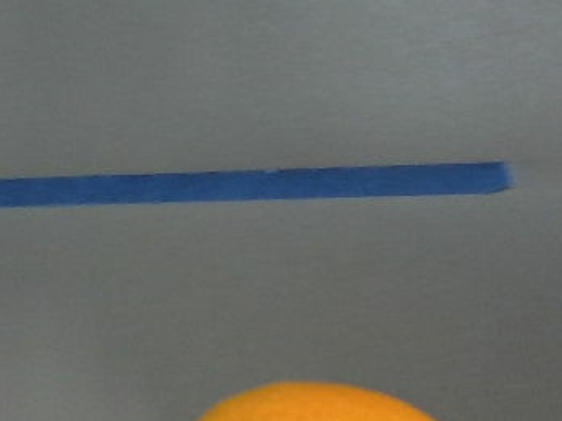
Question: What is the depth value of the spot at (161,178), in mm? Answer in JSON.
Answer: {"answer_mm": 247}

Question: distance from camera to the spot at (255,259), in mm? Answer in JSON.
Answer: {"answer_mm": 241}

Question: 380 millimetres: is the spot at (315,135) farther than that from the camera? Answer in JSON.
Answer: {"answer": false}

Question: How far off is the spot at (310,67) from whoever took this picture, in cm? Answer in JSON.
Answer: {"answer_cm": 24.8}

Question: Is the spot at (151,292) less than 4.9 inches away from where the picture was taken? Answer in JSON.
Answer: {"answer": false}

